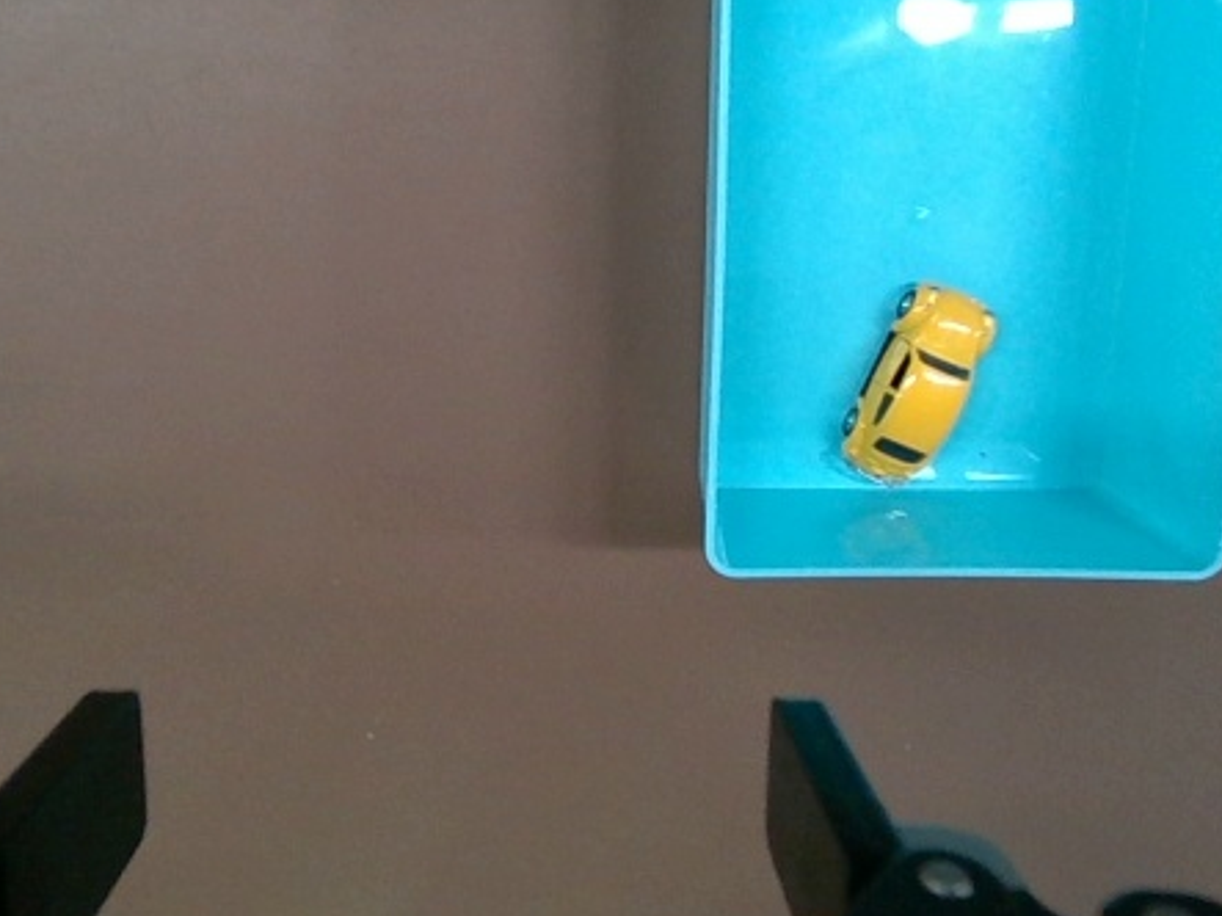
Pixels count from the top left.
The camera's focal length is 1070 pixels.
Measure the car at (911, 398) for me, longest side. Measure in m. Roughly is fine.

I'd say 0.11 m.

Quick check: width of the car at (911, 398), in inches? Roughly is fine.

2 in

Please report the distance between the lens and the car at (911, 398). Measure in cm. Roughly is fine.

The car at (911, 398) sits about 54 cm away.

